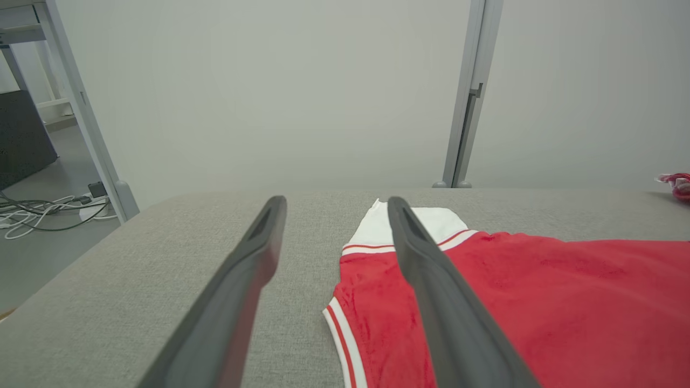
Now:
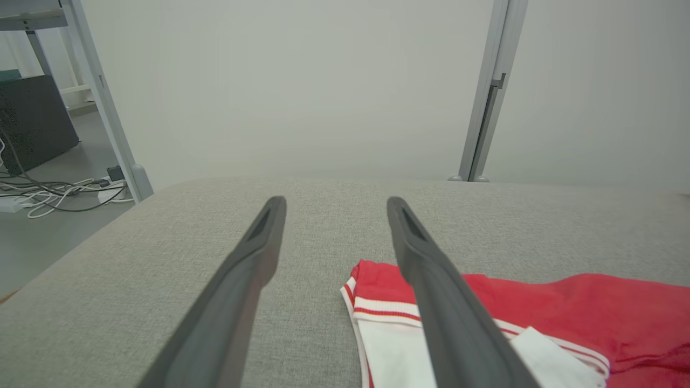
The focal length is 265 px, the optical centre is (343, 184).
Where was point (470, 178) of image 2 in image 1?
[453, 183]
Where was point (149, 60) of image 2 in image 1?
[132, 75]
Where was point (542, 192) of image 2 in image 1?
[521, 197]
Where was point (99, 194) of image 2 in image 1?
[80, 211]
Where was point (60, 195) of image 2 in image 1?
[39, 214]
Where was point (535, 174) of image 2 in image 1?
[515, 178]
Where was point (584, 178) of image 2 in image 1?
[561, 179]
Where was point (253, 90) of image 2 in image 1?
[238, 104]
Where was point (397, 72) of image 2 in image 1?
[380, 84]
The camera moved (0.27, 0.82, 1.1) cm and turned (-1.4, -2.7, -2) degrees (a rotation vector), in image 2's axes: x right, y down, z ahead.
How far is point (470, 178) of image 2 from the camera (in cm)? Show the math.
Match in image 1: (453, 183)
Lens distortion: small
Without the rotation = (453, 183) rotated by (1.4, 2.7, 2) degrees = (468, 181)
Shift in y = 181 − 178 = 3 px, too small to triangulate
Depth ≈ 75.6 cm
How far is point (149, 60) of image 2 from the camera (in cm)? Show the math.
Match in image 1: (132, 75)
Lens distortion: small
Without the rotation = (132, 75) rotated by (1.4, 2.7, 2) degrees = (154, 64)
Shift in x = 154 − 149 = 5 px, too small to triangulate
Depth ≈ 68.9 cm
